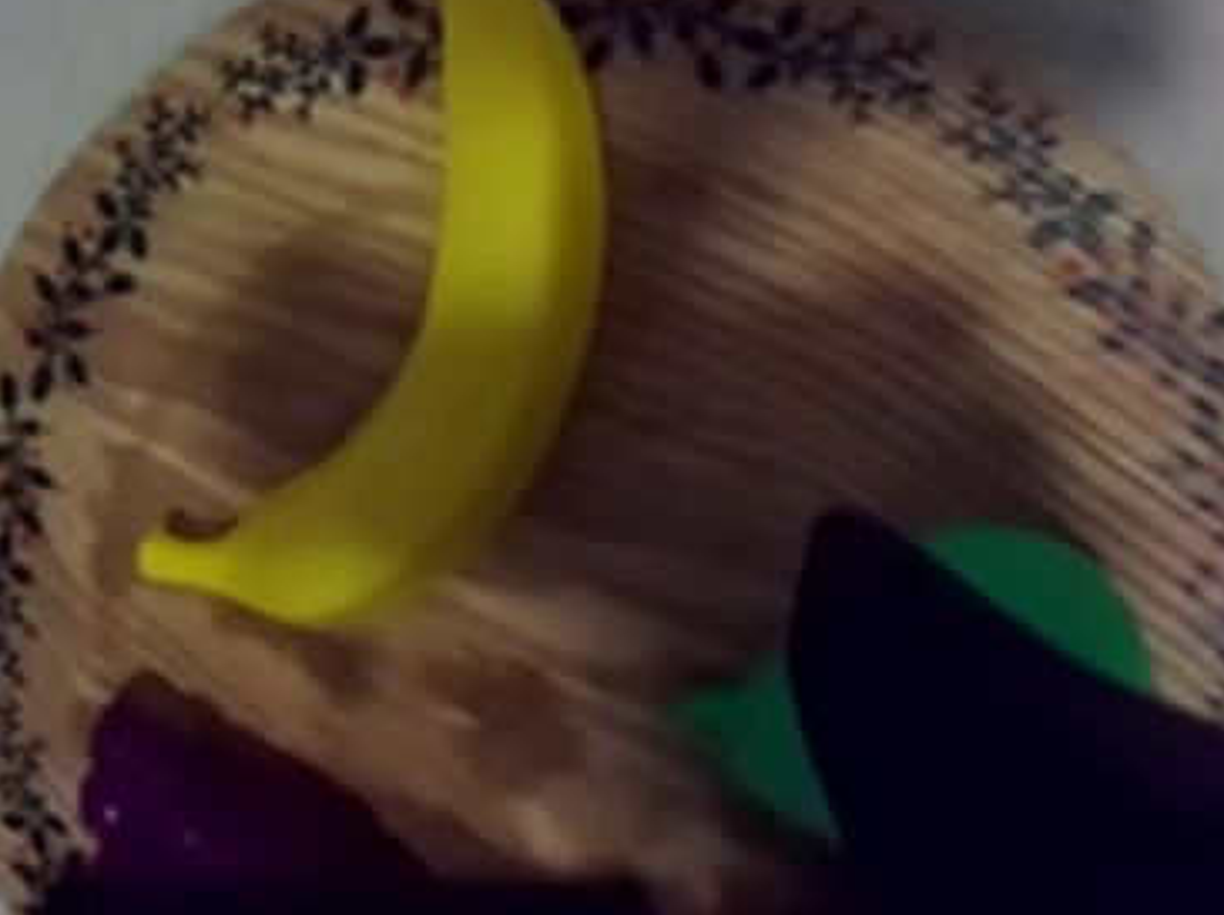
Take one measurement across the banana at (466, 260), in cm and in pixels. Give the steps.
True span ~ 12.3 cm
Endpoints: (282, 618), (573, 55)
Apparent span = sqrt((573 - 282)**2 + (618 - 55)**2) = 634 px
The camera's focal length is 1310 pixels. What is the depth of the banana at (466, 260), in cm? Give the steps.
Distance from the camera = focal length * true span / apparent span = 1310 * 12.3 / 634 = 25.4 cm
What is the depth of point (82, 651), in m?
0.295
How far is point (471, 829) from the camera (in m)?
0.269
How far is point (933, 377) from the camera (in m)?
0.237
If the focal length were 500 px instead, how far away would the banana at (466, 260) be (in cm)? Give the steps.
Distance from the camera = focal length * true span / apparent span = 500 * 12.3 / 634 = 9.7 cm
